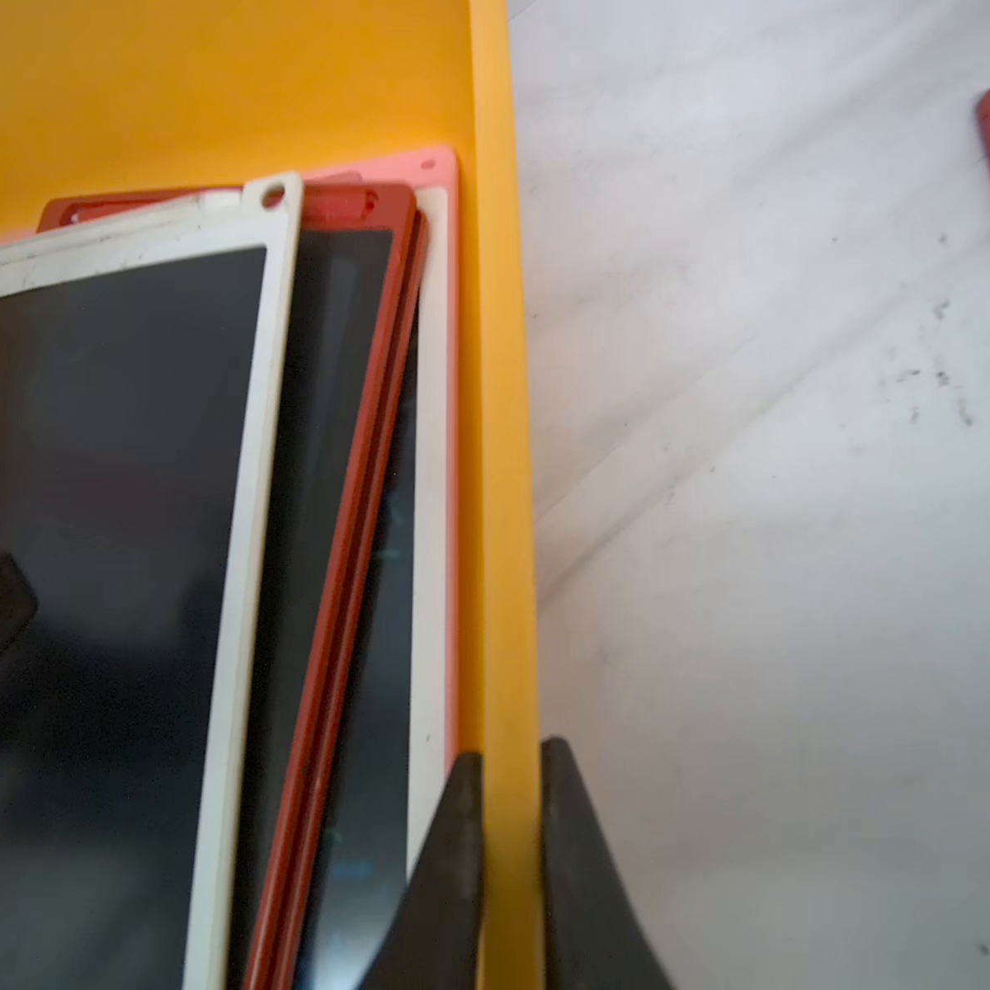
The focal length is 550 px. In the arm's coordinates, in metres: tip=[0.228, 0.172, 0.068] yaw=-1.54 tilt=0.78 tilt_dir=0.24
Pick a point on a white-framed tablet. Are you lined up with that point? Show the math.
White-framed tablet: pixel (229, 221)
Going straight down, the gripper lands at: (545, 743)
Gap right in the image ≈ -0.080 m
Gap up in the image ≈ 0.130 m
Image right, in the arm's axes = (cos(yaw), sin(yaw)) = (cos(-1.54), sin(-1.54)) = (0.031, -1.000)
Image up, in the arm's axes = (-sin(yaw), cos(yaw)) = (1.000, 0.031)
Move = gap right × image right + gap up × image up = -0.080 × (0.031, -1.000) + 0.130 × (1.000, 0.031) = (0.128, 0.084) m
Goal = tip + move = (0.228, 0.172) + (0.128, 0.084) = (0.356, 0.256) m
Length of the move = √(0.128² + 0.084²) = 0.153 m
Lined up (within 0.02 m)? 0.153 ≥ 0.02, so no
